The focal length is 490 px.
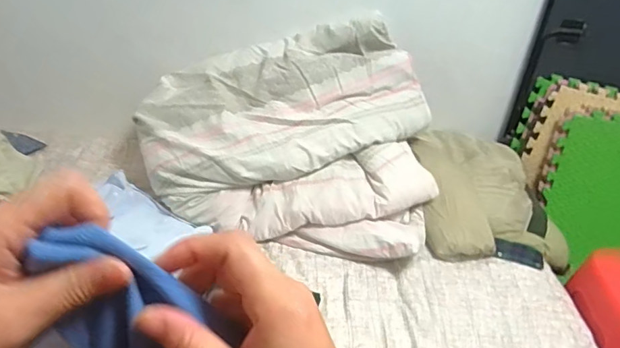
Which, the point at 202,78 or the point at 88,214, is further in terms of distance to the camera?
the point at 202,78

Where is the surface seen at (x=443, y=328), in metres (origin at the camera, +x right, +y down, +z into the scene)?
(0.301, 0.350, 1.106)

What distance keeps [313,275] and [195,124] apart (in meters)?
0.520

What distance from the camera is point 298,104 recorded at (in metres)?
1.349

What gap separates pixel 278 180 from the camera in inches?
50.93

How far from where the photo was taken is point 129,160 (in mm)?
1642

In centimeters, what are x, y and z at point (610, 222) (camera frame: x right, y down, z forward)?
(88.8, 14.5, 146.4)

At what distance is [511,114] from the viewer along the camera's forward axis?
1.597 metres

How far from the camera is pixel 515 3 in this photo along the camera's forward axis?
1.446 meters

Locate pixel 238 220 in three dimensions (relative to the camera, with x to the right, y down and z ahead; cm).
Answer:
(-18.9, 12.2, 127.2)

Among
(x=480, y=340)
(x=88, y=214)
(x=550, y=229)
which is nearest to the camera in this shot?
(x=88, y=214)

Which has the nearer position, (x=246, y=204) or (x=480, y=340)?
(x=480, y=340)

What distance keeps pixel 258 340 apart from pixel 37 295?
0.100m

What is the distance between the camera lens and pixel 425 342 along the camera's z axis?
1078 millimetres

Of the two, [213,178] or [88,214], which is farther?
[213,178]

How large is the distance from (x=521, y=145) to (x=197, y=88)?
3.381 ft

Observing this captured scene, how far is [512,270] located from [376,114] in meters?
0.535

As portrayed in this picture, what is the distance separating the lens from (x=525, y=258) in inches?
49.77

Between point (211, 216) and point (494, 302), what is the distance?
2.412ft

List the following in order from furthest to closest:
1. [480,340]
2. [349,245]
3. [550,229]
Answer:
[550,229]
[349,245]
[480,340]

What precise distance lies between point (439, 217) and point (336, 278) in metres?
0.326

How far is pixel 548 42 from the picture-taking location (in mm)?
1468

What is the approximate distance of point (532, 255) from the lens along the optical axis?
1.259m
